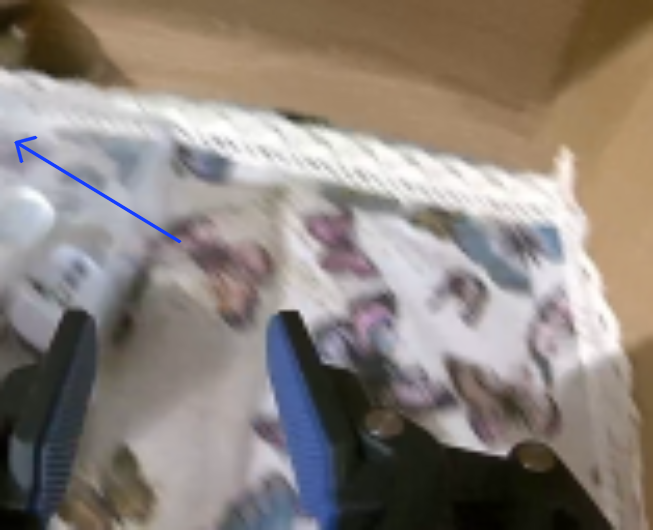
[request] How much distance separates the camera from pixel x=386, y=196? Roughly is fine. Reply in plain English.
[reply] 340 mm or so.
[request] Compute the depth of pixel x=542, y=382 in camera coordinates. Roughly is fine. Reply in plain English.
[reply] Looks like 278 mm.
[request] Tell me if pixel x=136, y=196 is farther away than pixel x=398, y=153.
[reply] nope
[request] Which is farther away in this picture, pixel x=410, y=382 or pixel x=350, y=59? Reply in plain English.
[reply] Pixel x=350, y=59 sits farther back.
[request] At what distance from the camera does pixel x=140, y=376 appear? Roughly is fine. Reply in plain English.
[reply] Its depth is about 223 mm.
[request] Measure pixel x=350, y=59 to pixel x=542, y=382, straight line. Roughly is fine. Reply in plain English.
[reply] Around 262 mm, point to point.
